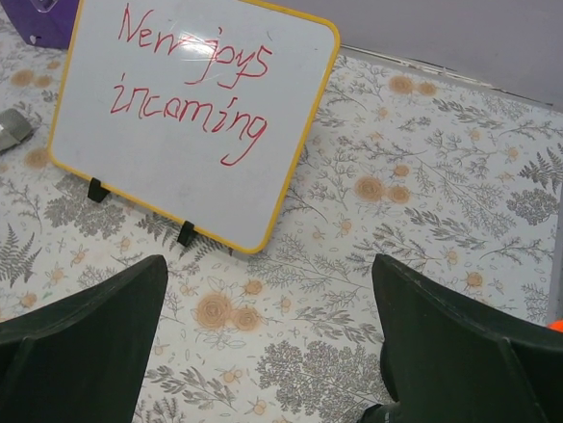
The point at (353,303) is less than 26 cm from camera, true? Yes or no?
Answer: No.
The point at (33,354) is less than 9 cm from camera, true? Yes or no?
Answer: Yes.
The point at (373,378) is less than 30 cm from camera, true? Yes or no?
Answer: No.
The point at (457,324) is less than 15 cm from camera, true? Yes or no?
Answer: Yes.
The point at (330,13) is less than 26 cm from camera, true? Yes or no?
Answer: No.
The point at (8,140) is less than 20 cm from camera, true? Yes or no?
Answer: No.
